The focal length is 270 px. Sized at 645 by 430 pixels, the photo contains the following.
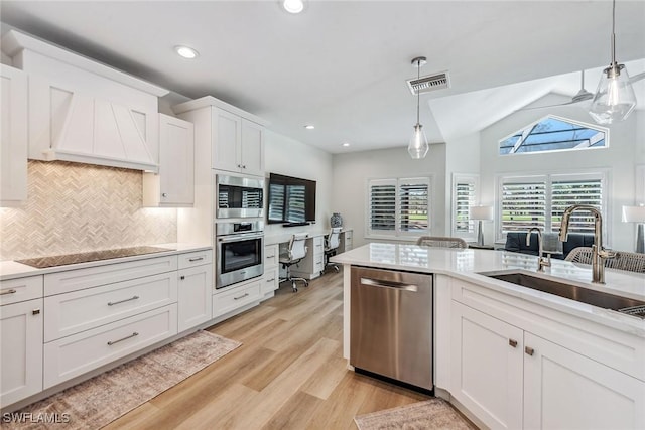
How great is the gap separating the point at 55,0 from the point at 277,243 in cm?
313

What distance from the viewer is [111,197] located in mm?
2576

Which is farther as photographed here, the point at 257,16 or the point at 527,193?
the point at 527,193

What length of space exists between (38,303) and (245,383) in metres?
1.47

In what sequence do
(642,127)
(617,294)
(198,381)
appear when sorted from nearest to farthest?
(617,294)
(198,381)
(642,127)

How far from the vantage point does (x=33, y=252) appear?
6.88 ft

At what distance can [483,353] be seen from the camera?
5.07 ft

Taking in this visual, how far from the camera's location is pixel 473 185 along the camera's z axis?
6.06 meters

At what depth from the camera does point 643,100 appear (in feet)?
15.2

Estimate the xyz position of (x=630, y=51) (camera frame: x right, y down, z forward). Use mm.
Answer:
(2591, -1374, 2264)

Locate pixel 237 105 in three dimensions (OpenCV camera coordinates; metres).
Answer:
(-1.09, -1.41, 3.46)

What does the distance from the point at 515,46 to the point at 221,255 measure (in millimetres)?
3355

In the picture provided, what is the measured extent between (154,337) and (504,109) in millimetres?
6604

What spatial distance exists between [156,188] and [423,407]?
2.93m

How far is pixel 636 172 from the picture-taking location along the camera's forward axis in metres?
4.88

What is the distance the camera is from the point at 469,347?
1.64 meters

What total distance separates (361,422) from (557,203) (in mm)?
6234

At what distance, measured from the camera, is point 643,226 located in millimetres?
4695

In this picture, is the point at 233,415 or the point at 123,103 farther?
the point at 123,103

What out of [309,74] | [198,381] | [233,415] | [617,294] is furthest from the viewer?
[309,74]

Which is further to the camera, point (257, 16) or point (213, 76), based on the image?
point (213, 76)

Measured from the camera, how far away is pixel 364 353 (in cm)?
208

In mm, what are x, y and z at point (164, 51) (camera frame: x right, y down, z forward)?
(-1329, -1375, 2266)
